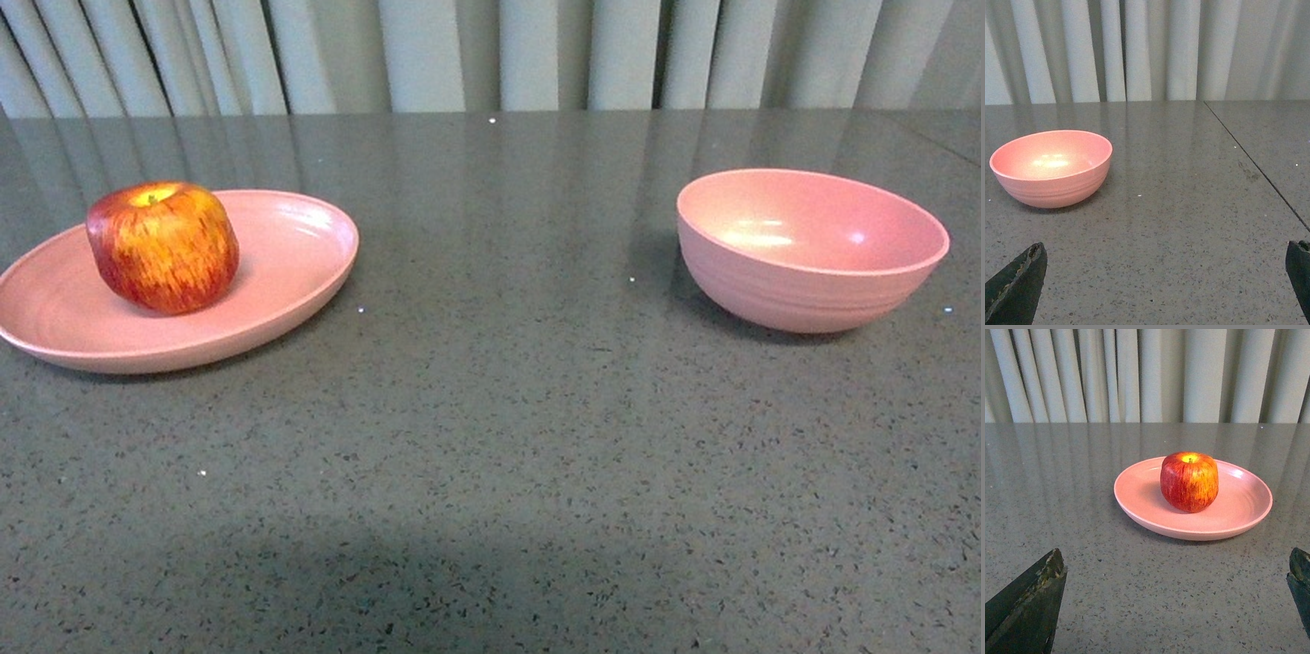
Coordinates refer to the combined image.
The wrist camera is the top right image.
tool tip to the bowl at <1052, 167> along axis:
28.0 cm.
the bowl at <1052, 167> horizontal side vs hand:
Left.
